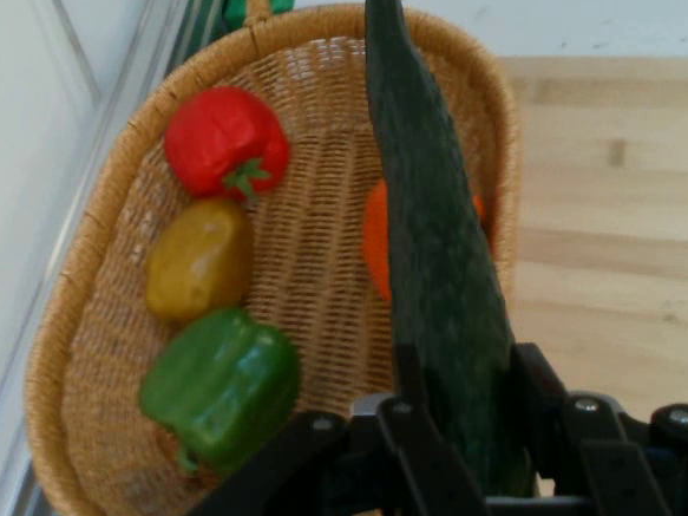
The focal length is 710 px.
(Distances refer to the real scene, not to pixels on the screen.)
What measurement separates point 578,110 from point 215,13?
0.37m

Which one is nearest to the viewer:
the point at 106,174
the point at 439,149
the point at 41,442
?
the point at 439,149

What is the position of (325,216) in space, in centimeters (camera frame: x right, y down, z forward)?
(-1.3, -2.8, 47.5)

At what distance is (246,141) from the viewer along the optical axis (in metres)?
0.45

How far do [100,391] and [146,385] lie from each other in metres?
0.07

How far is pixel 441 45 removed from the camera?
43.3 cm

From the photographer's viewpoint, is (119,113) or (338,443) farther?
(119,113)

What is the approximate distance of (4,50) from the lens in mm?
537

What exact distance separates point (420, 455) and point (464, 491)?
12 mm

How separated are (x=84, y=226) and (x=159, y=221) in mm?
56

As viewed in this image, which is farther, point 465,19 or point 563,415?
point 465,19

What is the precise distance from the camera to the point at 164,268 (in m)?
0.42

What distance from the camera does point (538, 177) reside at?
45.1 cm

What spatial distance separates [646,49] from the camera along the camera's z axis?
1.567 ft

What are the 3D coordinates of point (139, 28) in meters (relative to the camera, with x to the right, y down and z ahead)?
(-0.190, -0.213, 0.668)

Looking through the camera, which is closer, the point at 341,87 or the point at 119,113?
the point at 341,87

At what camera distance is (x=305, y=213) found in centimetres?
48.2

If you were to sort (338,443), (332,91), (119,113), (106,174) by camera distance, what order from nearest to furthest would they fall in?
(338,443) → (106,174) → (332,91) → (119,113)

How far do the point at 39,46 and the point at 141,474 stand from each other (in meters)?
0.36

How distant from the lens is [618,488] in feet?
0.34

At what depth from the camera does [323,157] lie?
1.636 ft

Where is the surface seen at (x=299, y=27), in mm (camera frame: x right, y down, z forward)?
(-30, -153, 476)

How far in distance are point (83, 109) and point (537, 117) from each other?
399mm
